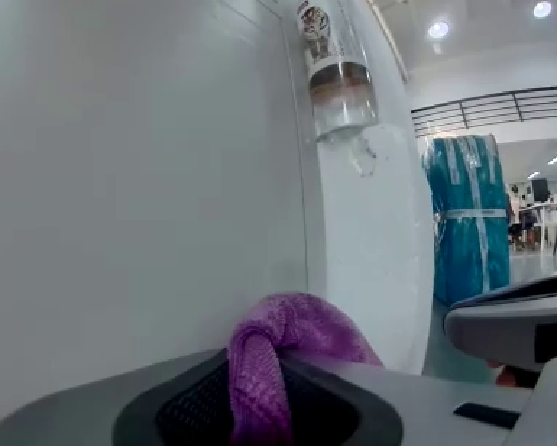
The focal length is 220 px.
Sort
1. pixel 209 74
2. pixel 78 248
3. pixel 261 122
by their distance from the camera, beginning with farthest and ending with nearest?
pixel 261 122, pixel 209 74, pixel 78 248

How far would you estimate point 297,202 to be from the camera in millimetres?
166

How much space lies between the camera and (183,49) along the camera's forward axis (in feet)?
0.32

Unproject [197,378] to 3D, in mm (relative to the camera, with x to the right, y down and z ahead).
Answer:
(-30, 60, 68)

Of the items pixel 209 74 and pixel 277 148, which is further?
pixel 277 148

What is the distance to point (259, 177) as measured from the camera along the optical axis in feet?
0.45

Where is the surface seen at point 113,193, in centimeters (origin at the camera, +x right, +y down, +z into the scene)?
(-6.3, -1.3, 7.0)

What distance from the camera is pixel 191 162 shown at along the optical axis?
100 millimetres

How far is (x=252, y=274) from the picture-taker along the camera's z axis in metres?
0.12

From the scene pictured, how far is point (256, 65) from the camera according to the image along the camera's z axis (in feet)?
0.48

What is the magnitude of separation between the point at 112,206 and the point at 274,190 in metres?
0.10

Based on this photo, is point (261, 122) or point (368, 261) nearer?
point (261, 122)

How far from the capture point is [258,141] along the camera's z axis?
0.14 metres

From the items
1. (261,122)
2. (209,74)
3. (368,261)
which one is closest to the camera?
(209,74)

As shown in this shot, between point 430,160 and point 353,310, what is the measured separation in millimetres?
1256

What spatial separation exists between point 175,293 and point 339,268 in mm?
143

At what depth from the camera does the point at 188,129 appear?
0.10m

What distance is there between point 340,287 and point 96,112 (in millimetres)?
204

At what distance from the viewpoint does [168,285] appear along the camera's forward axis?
84 millimetres

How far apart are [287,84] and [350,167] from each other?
0.289 ft

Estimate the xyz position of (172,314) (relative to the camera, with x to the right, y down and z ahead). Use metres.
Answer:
(-0.046, 0.041, 0.084)

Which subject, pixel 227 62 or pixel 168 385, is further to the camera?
pixel 227 62
